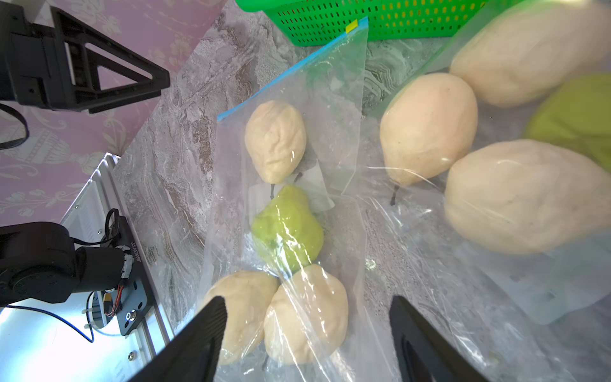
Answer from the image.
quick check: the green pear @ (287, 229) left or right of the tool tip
Left

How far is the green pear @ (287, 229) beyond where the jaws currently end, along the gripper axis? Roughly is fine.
~10 centimetres

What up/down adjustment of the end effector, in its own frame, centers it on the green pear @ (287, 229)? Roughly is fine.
4 centimetres down

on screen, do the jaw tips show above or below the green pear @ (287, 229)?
Below

